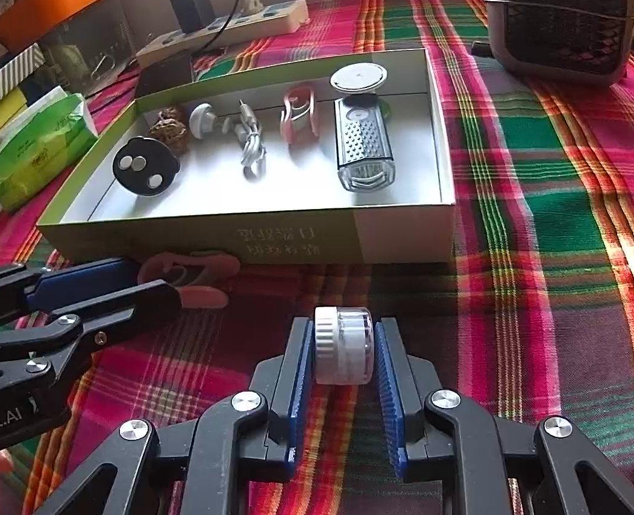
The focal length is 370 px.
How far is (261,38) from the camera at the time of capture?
38.6 centimetres

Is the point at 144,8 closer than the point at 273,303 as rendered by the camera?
No

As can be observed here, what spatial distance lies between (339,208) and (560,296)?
3.78 inches

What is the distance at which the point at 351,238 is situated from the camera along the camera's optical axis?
0.144m

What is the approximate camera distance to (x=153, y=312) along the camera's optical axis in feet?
0.430

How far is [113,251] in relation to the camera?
0.612 ft

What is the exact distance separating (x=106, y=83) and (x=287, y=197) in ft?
1.600

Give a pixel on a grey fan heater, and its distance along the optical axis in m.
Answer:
(560,7), 0.164 m

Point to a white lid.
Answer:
[343,344]

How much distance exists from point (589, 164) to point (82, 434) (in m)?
0.297

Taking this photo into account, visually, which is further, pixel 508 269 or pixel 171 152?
pixel 171 152

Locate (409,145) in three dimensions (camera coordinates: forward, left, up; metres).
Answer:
(0.199, -0.052, 0.063)

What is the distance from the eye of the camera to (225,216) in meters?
0.146

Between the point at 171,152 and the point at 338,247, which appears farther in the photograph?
the point at 171,152

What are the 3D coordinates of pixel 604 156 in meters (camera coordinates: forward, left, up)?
(0.163, -0.167, 0.057)

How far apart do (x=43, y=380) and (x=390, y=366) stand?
9.2 cm

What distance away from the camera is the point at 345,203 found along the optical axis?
18.3 centimetres

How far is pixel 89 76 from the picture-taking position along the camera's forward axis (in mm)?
477

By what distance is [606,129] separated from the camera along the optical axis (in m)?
0.175
